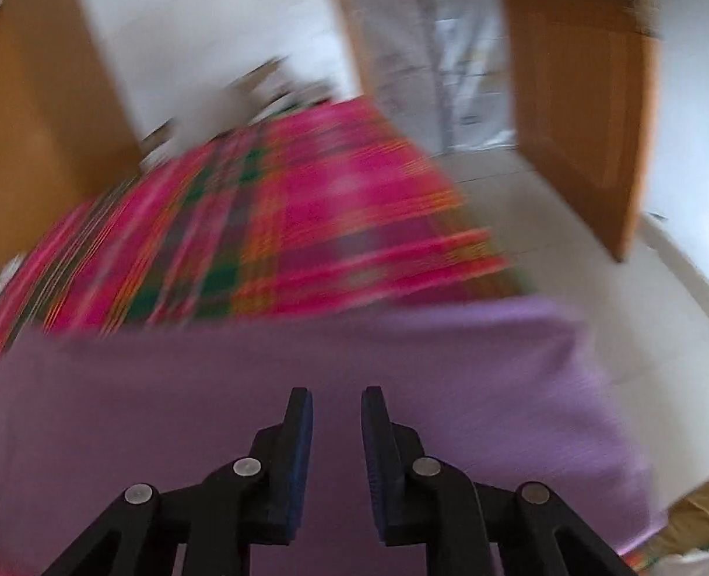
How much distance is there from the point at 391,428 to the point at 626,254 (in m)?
1.391

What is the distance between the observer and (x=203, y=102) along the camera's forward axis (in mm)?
1267

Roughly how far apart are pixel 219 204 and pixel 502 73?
188.3 cm

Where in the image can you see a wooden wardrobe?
[10, 128]

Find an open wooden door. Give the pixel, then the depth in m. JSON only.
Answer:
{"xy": [575, 70], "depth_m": 0.957}

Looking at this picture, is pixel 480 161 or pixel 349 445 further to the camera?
pixel 480 161

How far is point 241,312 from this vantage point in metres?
0.226

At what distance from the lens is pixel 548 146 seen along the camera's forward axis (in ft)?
4.589

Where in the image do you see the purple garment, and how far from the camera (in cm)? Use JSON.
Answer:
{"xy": [459, 361], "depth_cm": 15.3}

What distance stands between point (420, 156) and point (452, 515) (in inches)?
13.34

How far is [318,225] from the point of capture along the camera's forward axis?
0.283 m

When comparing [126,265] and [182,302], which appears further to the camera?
[126,265]

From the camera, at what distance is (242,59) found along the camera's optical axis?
3.858ft

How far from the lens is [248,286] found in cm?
24.4

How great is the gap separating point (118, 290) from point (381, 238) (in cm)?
25.2

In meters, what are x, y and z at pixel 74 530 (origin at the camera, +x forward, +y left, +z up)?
(0.114, 0.151, -0.131)

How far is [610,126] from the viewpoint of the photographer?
2.948ft

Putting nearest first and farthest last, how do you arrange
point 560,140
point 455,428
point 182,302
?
point 455,428 < point 182,302 < point 560,140

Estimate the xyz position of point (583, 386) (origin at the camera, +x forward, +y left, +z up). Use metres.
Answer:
(0.132, -0.104, -0.043)

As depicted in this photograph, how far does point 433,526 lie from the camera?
60 millimetres
